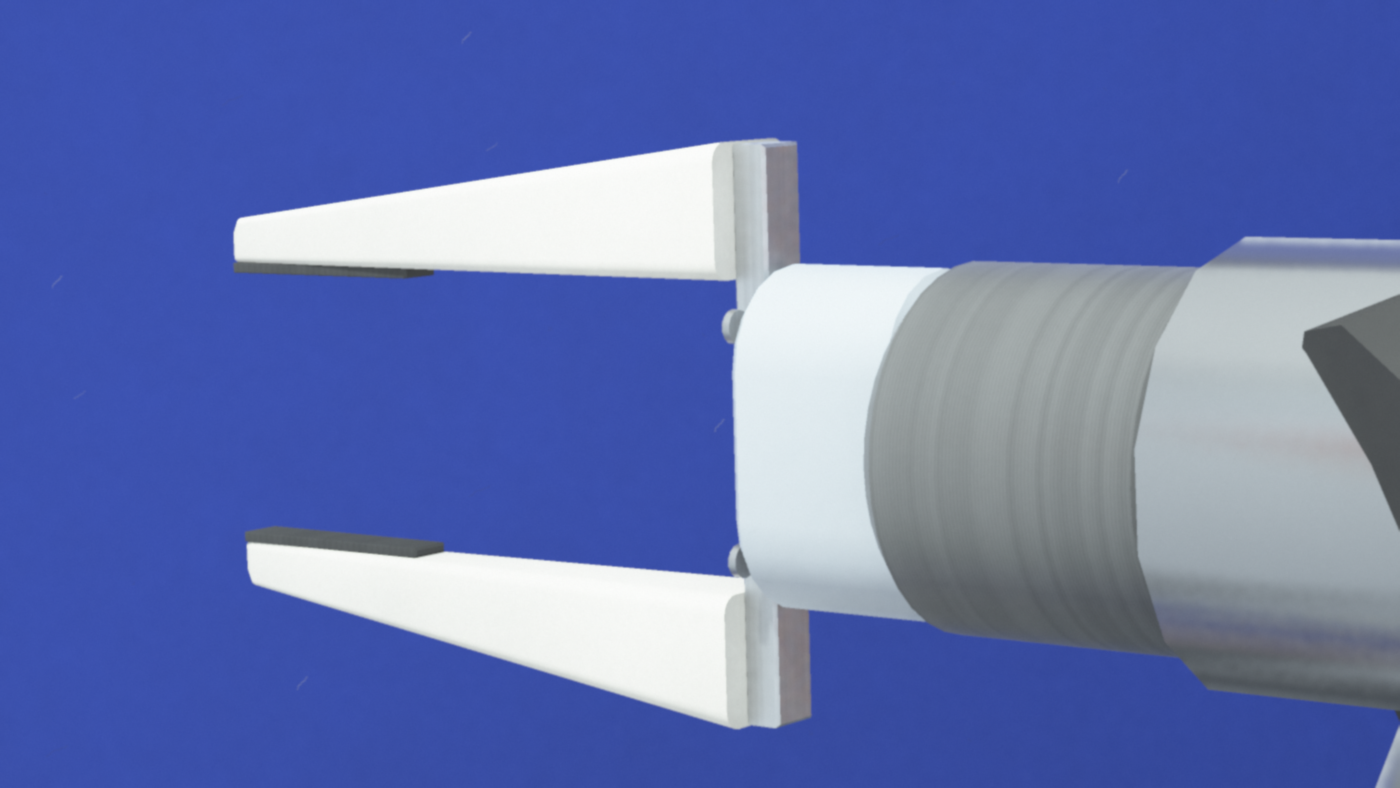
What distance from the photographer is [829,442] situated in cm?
49.8

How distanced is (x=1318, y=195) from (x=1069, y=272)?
114.8 centimetres

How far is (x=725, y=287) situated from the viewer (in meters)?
1.598

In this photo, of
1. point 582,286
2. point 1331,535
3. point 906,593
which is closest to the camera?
point 1331,535

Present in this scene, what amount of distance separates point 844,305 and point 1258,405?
7.7cm

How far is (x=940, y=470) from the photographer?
47.4cm

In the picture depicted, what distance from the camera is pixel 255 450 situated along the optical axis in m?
1.581

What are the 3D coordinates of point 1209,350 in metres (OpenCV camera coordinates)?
(0.064, -0.005, 0.448)

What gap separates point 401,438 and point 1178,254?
0.358m

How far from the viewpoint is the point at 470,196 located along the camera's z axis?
546 millimetres

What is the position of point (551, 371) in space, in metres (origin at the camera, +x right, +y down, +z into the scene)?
(-0.066, -0.010, 1.589)

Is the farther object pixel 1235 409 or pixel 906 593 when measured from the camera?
pixel 906 593

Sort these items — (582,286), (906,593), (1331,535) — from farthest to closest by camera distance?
1. (582,286)
2. (906,593)
3. (1331,535)

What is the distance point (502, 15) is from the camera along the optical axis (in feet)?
5.347

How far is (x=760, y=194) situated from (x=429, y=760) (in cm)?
105.7

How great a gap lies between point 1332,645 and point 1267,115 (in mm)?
1196

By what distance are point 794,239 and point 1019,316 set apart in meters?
0.055

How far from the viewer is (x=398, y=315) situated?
62.83 inches

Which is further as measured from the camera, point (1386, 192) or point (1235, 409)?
point (1386, 192)

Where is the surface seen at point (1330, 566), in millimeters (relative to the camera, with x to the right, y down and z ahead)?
(77, 21, 435)

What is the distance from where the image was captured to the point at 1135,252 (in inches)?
62.98

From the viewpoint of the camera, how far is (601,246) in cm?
52.9
